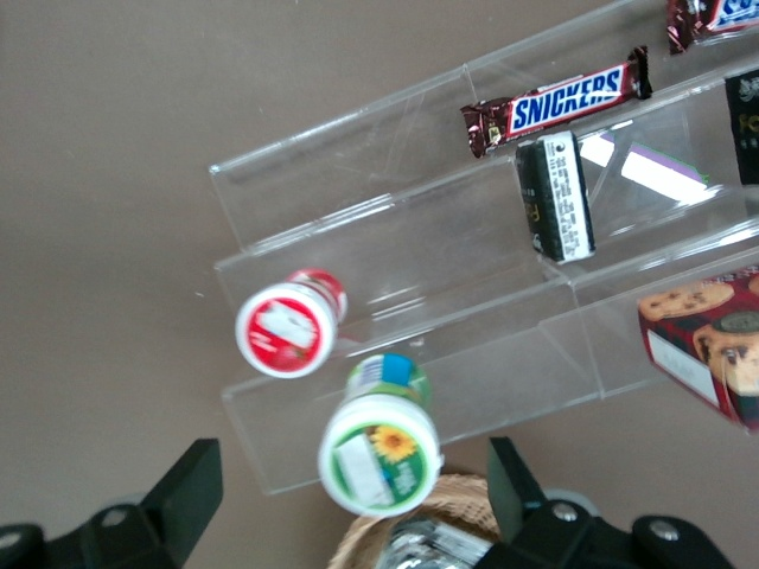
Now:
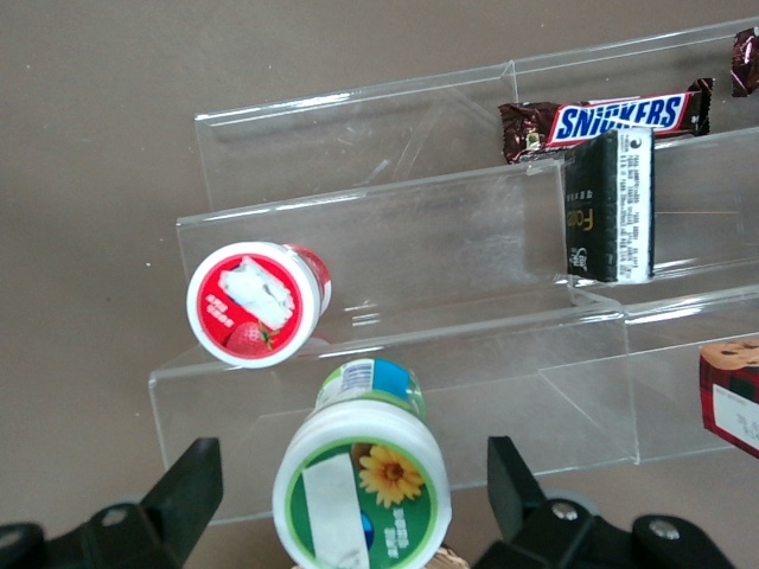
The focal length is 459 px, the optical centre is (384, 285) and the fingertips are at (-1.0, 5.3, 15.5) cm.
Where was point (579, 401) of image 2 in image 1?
[548, 358]
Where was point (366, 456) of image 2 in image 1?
[374, 433]
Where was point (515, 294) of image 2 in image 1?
[495, 274]
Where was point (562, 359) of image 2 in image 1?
[530, 328]
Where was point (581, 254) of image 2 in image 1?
[537, 238]
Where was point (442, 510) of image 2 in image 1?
[433, 460]
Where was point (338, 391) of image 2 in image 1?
[357, 386]
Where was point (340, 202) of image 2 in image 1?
[339, 226]
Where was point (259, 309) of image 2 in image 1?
[290, 336]
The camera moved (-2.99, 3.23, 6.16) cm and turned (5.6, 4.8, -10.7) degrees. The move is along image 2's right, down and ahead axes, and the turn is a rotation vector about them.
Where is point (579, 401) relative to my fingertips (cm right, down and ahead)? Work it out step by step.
Same point in image 1: (548, 358)
Lens distortion: small
With the camera's turn undone = (548, 358) rotated by (-5.6, -4.8, 10.7) degrees = (489, 428)
Shift in x = 489 - 579 = -90 px
Pixels from centre = 489 - 384 = 105 px
Depth = (focal length · move right - pixels from centre · move ahead) / shift = (459 · (-2.99) - 105 · 6.16) / (-90) = (-1372.41 - 646.8) / (-90) = -2019.21 / (-90) = 22.4 cm
Right of the camera = (x - centre x) · depth / focal length = (579 - 384) · 22.4 / 459 = 9.5 cm
Down from the camera = (y - centre y) · depth / focal length = (401 - 285) · 22.4 / 459 = 5.7 cm
Offset = (right, down, depth) - fingertips = (9.5, 5.7, 22.4) - (-1.0, 5.3, 15.5) = (10.5, 0.4, 6.9) cm
Between the fingers? no
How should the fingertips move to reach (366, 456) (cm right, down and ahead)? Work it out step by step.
Same point in image 1: (374, 433)
Lens distortion: small
With the camera's turn undone = (374, 433) rotated by (-5.6, -4.8, 10.7) degrees = (302, 477)
Shift in x = 302 - 366 = -64 px
Pixels from centre = 302 - 384 = -82 px
Depth = (focal length · move right - pixels from centre · move ahead) / shift = (459 · (-2.99) - (-82) · 6.16) / (-64) = (-1372.41 - (-505.12)) / (-64) = -867.29 / (-64) = 13.6 cm
Right of the camera = (x - centre x) · depth / focal length = (366 - 384) · 13.6 / 459 = -0.5 cm
Down from the camera = (y - centre y) · depth / focal length = (456 - 285) · 13.6 / 459 = 5.1 cm
Offset = (right, down, depth) - fingertips = (-0.5, 5.1, 13.6) - (-1.0, 5.3, 15.5) = (0.5, -0.2, -1.9) cm
Between the fingers? yes
